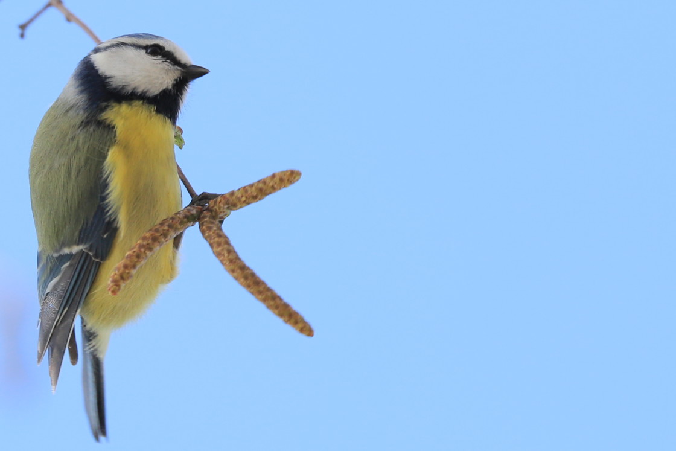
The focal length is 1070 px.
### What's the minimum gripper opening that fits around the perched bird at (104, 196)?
~42 mm

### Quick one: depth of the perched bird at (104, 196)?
~288 mm

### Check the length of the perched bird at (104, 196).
~110 mm

